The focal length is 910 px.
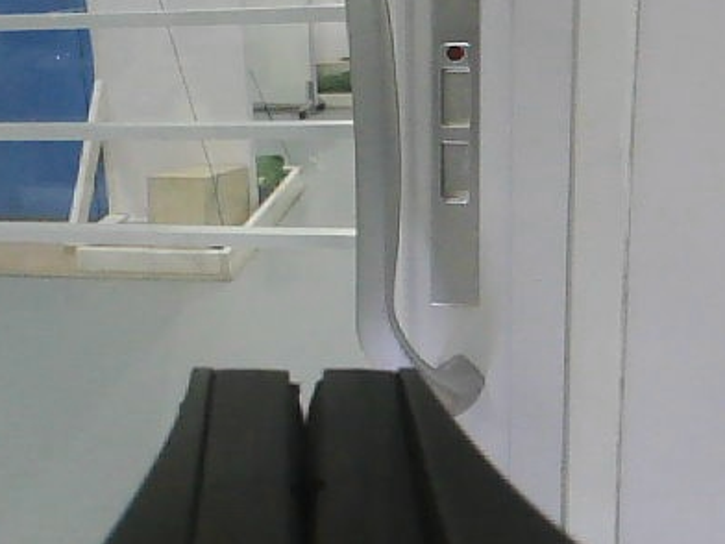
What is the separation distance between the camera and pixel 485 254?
0.539 meters

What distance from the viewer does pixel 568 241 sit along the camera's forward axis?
534mm

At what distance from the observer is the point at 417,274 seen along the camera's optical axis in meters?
0.542

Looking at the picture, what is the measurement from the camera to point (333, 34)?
518 mm

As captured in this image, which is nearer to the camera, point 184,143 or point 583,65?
point 583,65

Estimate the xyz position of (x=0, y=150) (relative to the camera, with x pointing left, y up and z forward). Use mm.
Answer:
(234, 78, 577)

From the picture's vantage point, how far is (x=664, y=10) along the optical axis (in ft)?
1.609

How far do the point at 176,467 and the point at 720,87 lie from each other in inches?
18.55

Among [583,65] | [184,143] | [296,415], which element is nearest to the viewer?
[296,415]

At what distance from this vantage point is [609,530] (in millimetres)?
601

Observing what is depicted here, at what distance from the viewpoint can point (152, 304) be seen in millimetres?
599

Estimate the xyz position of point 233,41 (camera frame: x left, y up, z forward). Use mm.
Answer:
(75, 135, 523)

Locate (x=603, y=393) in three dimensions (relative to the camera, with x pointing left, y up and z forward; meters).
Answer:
(-0.144, -0.072, 0.570)

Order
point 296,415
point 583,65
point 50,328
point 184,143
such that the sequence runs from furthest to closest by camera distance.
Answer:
point 50,328, point 184,143, point 583,65, point 296,415

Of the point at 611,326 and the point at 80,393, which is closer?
the point at 611,326

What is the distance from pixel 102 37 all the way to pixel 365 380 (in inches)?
18.78

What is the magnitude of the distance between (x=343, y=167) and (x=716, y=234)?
213 mm

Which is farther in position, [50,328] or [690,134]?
[50,328]

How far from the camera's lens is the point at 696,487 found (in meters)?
0.583

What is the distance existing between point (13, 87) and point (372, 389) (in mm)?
515

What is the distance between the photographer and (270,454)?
0.097 m

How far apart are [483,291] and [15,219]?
0.306 m

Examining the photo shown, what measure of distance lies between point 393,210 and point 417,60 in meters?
0.086
